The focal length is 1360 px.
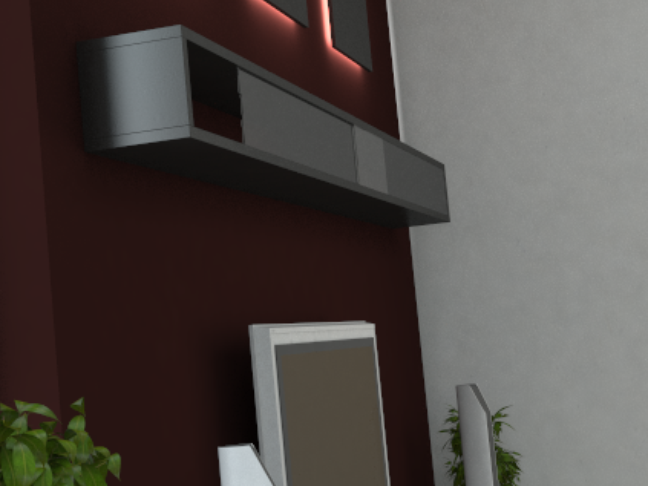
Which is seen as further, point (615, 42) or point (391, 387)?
point (615, 42)

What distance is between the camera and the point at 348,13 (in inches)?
253

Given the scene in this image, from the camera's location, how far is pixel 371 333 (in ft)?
18.4

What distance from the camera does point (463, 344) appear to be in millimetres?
7348

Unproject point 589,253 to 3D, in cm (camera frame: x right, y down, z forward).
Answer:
(140, 6, 718)

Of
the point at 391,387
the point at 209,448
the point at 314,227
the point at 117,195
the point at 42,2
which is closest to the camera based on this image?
the point at 42,2

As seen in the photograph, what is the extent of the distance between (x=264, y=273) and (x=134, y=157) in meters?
1.27

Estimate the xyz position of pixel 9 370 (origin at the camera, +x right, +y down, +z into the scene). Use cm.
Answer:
(-78, 32, 337)

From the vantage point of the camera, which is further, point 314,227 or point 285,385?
point 314,227

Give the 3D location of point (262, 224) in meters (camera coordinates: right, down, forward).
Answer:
(-0.23, -0.07, 5.01)

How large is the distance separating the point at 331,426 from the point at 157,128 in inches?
66.8

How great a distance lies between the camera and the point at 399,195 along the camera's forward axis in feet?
19.3

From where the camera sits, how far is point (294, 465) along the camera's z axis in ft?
14.5

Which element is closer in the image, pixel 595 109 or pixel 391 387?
pixel 391 387

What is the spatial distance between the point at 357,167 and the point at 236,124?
2.00ft

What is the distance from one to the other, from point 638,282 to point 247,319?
10.0 ft

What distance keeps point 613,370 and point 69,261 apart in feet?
14.1

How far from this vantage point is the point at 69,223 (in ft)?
11.4

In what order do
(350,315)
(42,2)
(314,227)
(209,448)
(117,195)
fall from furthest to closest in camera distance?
(350,315) → (314,227) → (209,448) → (117,195) → (42,2)

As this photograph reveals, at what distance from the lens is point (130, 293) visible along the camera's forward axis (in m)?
3.81

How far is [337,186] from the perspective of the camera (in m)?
4.94

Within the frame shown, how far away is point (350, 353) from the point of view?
17.2 ft

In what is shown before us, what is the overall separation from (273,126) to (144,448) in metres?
1.11
